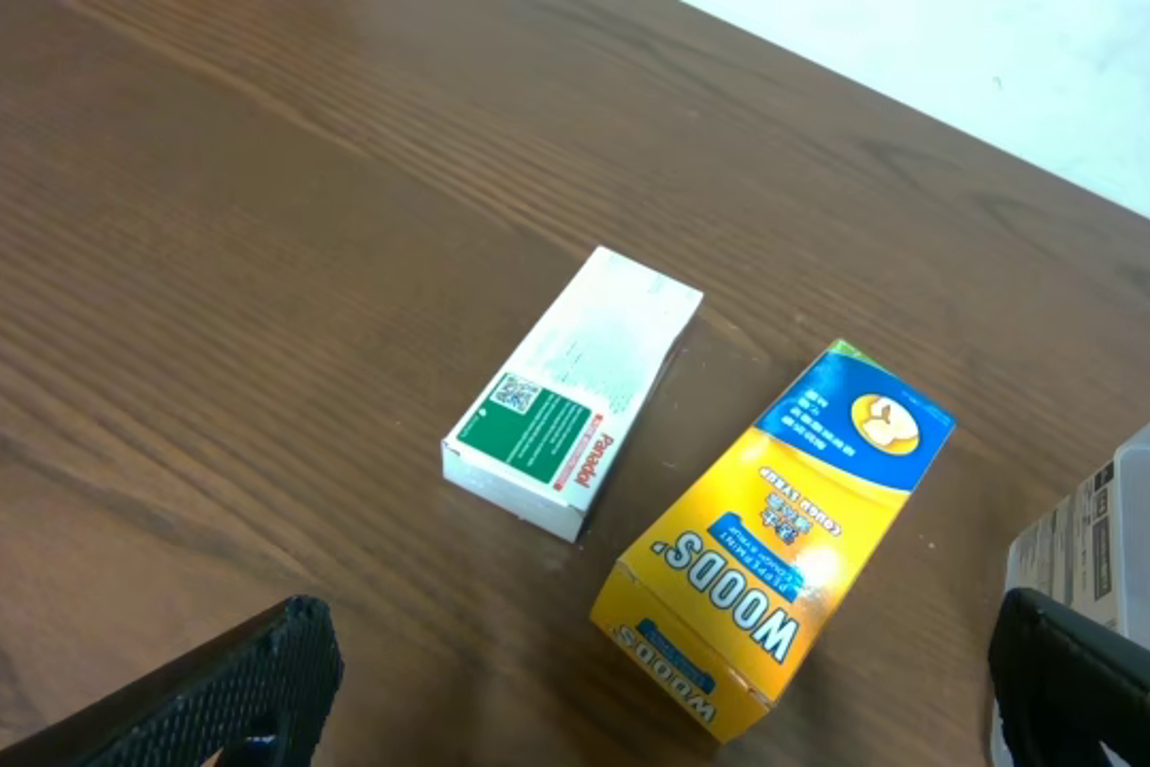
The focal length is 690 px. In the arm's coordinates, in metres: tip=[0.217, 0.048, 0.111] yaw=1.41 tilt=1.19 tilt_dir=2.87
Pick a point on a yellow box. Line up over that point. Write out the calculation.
Yellow box: pixel (782, 531)
Going straight down, the gripper lands: below the image
Gap right in the image: about 0.065 m
Gap up in the image: about 0.069 m
Image right, in the arm's axes = (cos(yaw), sin(yaw)) = (cos(1.41), sin(1.41)) = (0.160, 0.987)
Image up, in the arm's axes = (-sin(yaw), cos(yaw)) = (-0.987, 0.160)
Move = gap right * image right + gap up * image up = 0.065 * (0.160, 0.987) + 0.069 * (-0.987, 0.160) = (-0.058, 0.075) m
Goal = tip + move = (0.217, 0.048) + (-0.058, 0.075) = (0.159, 0.123) m
Length of the move = sqrt((-0.058)^2 + 0.075^2) = 0.095 m
Lined up already (within 0.02 m)? 0.095 >= 0.02, so no
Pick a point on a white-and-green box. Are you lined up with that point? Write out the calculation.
White-and-green box: pixel (576, 393)
Going straight down, the gripper lands: below the image
Gap right in the image: about -0.001 m
Gap up in the image: about 0.122 m
Image right, in the arm's axes = (cos(yaw), sin(yaw)) = (cos(1.41), sin(1.41)) = (0.160, 0.987)
Image up, in the arm's axes = (-sin(yaw), cos(yaw)) = (-0.987, 0.160)
Move = gap right * image right + gap up * image up = -0.001 * (0.160, 0.987) + 0.122 * (-0.987, 0.160) = (-0.121, 0.019) m
Goal = tip + move = (0.217, 0.048) + (-0.121, 0.019) = (0.096, 0.067) m
Length of the move = sqrt((-0.121)^2 + 0.019^2) = 0.122 m
Lined up (within 0.02 m)? 0.122 >= 0.02, so no
